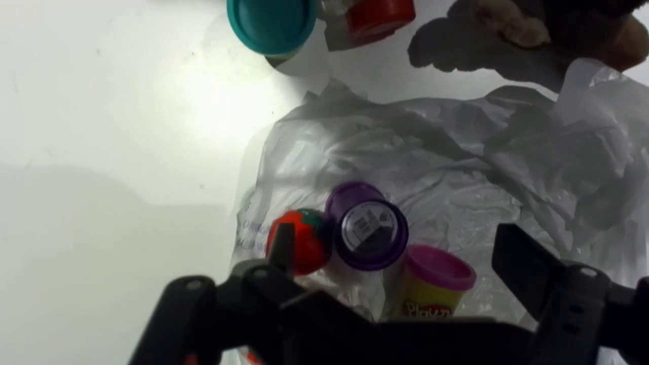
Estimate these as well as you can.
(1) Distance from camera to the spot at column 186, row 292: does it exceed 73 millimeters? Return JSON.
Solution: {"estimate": true}
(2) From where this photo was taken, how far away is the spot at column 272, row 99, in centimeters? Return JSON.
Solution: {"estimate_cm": 27.3}
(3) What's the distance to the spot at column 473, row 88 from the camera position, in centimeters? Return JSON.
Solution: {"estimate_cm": 27.9}
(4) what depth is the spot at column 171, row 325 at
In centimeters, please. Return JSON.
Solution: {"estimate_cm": 9.1}
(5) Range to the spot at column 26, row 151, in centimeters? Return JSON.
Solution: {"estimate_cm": 27.3}
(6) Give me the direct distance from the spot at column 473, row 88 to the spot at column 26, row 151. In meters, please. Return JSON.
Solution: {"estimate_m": 0.333}
